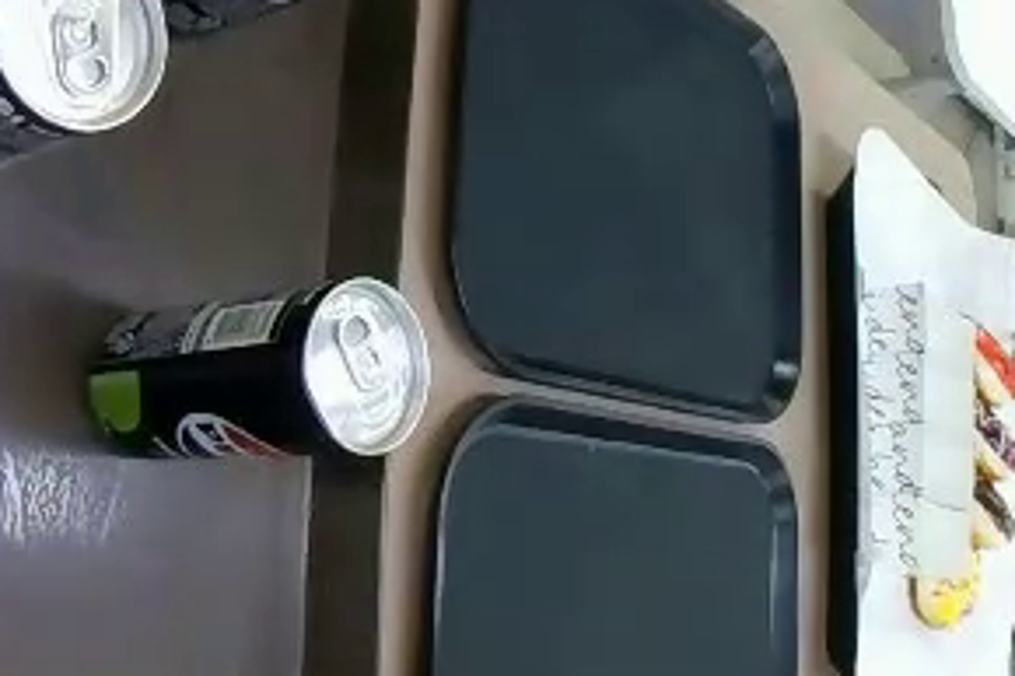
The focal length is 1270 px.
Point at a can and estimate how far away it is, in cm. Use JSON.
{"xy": [313, 373], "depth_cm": 34.7}
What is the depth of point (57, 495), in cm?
41.0
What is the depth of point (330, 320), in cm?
35.7
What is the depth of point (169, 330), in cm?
39.6
